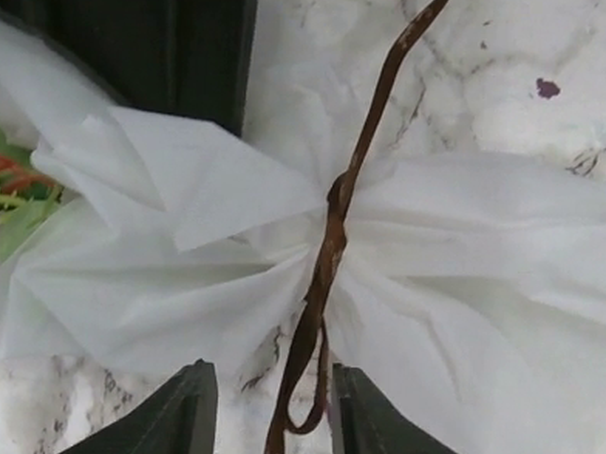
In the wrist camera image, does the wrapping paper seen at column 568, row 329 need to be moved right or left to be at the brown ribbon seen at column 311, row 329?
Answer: Left.
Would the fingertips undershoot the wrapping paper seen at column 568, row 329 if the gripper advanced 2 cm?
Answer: Yes.
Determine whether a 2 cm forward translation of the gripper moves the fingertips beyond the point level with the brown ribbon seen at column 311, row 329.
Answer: No.
